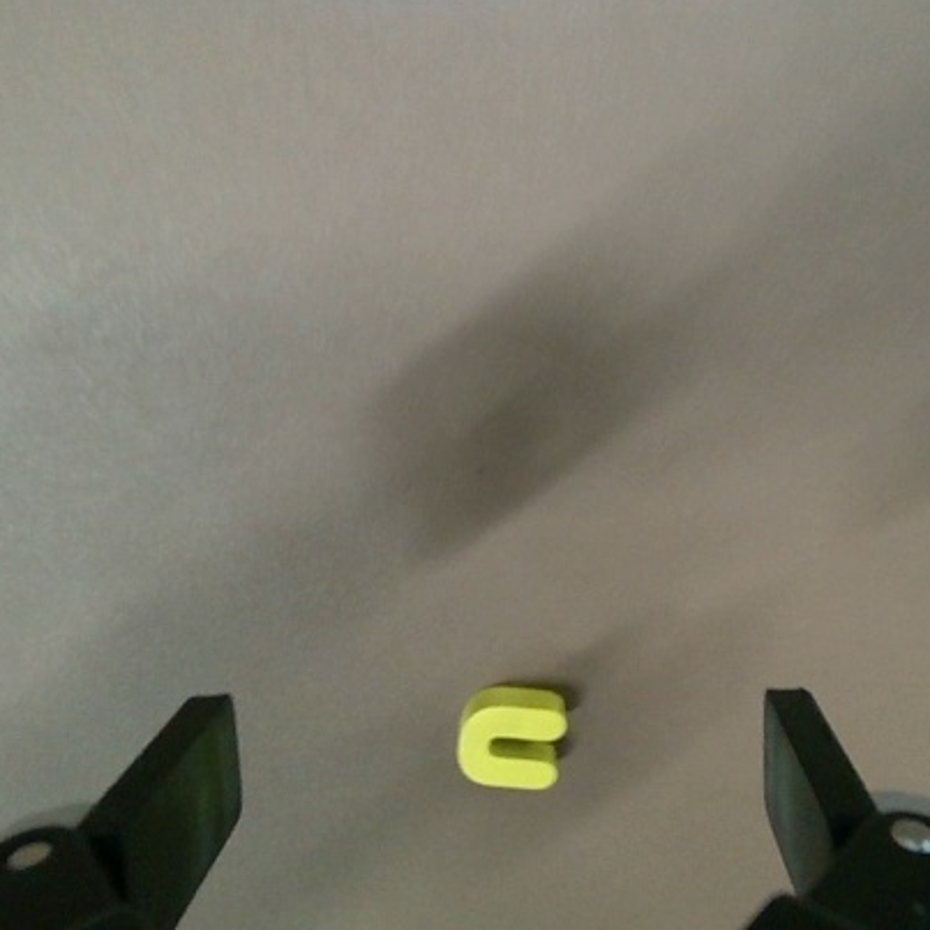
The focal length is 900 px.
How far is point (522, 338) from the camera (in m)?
0.187
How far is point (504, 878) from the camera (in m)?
0.230
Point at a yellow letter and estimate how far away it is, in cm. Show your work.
Location: (508, 739)
Edge pixels: (458, 738), (564, 738)
Apparent size = 564 - 458 = 106 px
True size ≈ 2.5 cm
Depth = focal length × true size / apparent size = 900 × 2.5 / 106 = 21.2 cm
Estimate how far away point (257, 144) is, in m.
0.173
